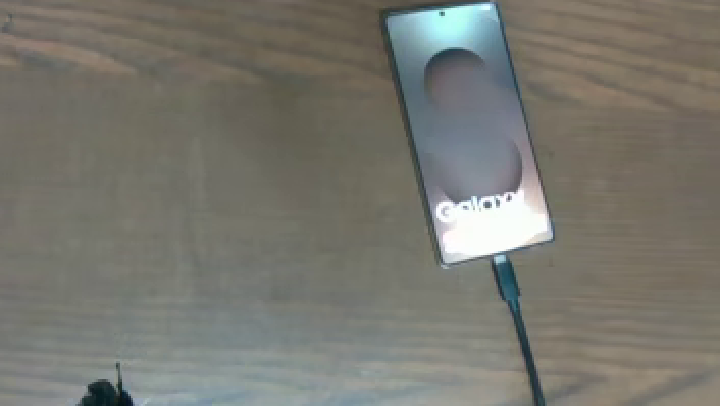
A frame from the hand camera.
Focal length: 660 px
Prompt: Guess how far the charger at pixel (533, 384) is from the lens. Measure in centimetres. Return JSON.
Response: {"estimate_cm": 39.9}

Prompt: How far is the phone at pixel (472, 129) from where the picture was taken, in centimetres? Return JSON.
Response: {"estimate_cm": 41.4}

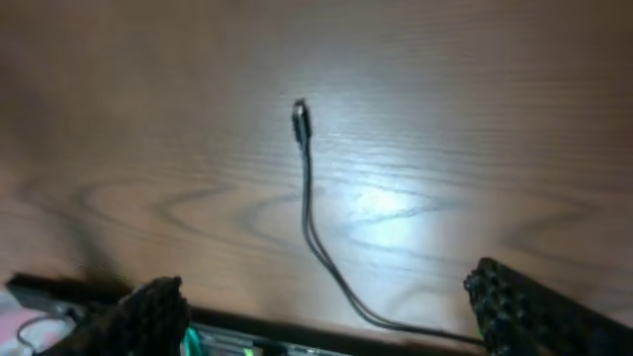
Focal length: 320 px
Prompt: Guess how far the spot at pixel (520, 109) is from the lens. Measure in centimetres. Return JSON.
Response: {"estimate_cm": 20.3}

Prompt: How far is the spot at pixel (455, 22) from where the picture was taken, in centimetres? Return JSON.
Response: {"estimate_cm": 18.8}

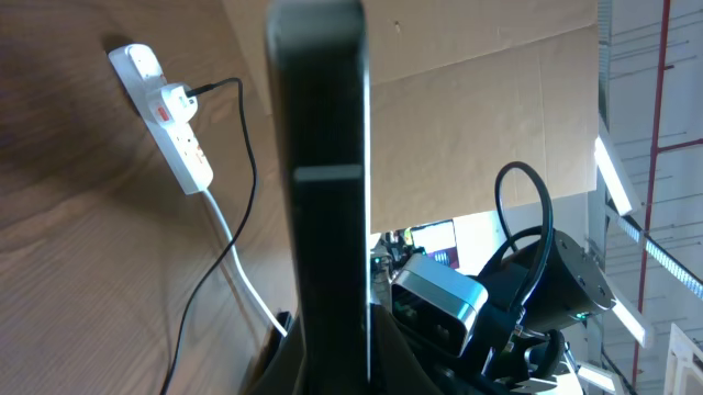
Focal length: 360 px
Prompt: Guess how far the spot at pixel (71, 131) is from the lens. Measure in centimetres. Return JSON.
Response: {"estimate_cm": 36.1}

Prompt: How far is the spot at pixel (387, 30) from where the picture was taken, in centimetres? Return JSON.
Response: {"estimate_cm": 78.8}

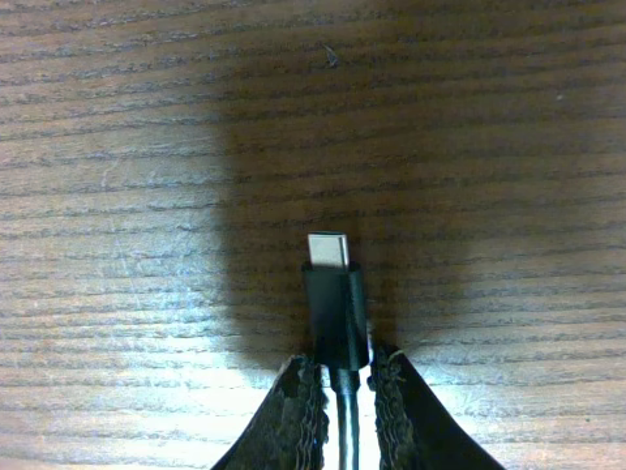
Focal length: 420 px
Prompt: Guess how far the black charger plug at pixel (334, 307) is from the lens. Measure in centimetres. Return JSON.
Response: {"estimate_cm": 8.7}

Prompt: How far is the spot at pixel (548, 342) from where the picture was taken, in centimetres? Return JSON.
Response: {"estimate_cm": 9.2}

